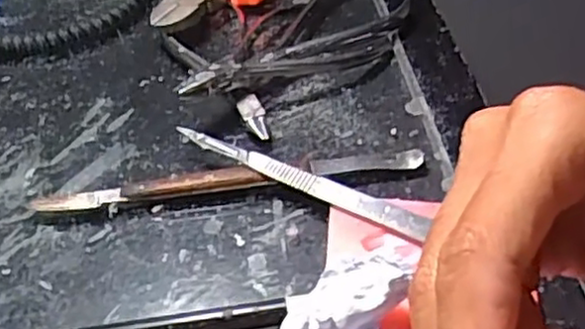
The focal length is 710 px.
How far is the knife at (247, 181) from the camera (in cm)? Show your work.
Opposite edges: (27, 206), (424, 154)
True span across the line of sight ≈ 17.9 cm
Span in pixels = √((424 - 27)² + (206 - 154)²) = 400 px
Distance from the camera = focal length · true span / span in pixels = 710 · 17.9 / 400 = 31.8 cm
